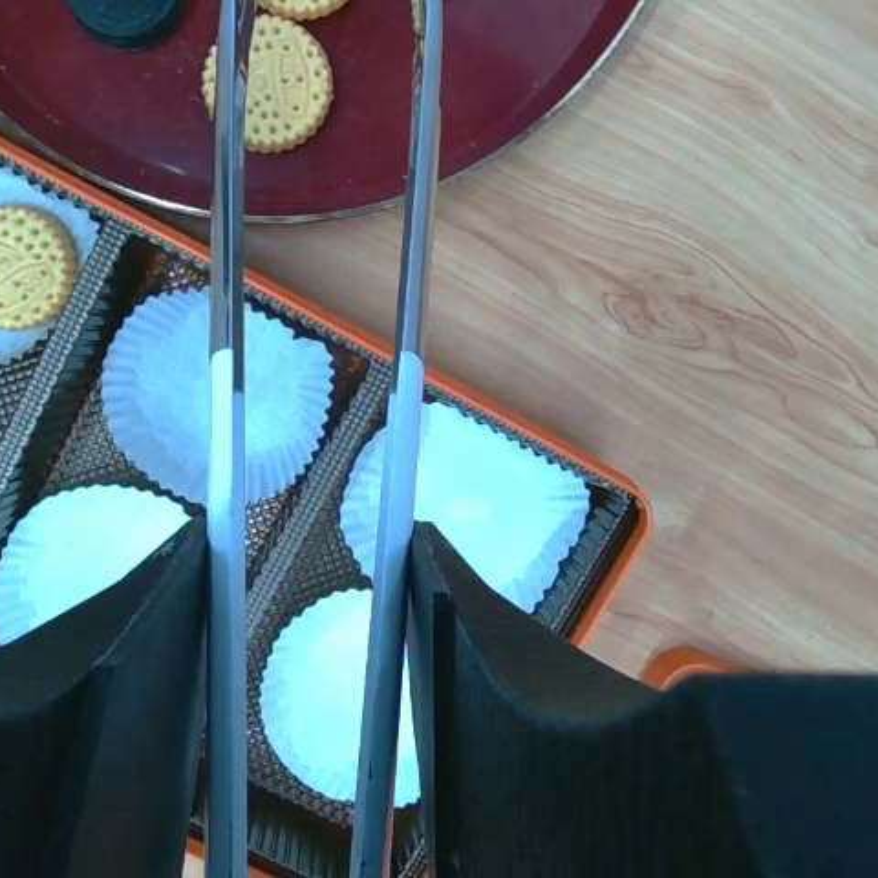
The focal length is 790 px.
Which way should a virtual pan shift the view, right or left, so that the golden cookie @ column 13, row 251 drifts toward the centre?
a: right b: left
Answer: b
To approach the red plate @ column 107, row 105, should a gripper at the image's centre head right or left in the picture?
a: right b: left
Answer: b
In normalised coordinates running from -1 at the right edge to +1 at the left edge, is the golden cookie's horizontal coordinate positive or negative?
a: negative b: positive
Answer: b
